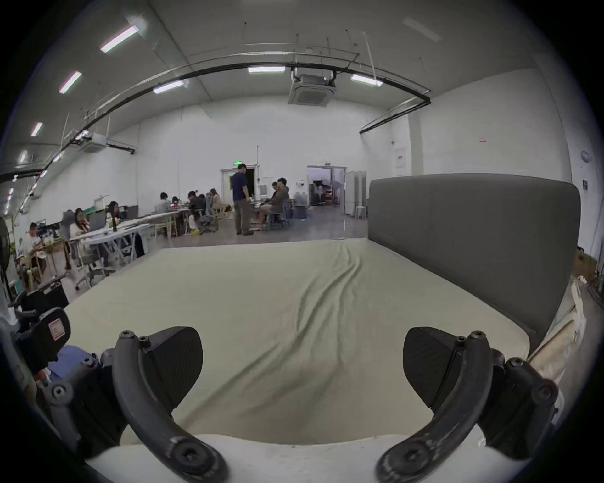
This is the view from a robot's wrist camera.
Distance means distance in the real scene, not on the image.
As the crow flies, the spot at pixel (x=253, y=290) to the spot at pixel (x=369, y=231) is 112 cm.
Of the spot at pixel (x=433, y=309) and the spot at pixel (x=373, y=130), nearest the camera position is the spot at pixel (x=433, y=309).
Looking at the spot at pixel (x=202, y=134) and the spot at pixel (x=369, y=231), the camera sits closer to the spot at pixel (x=369, y=231).
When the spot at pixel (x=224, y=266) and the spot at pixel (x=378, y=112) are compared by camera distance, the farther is the spot at pixel (x=378, y=112).
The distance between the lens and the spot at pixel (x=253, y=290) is 71 cm.
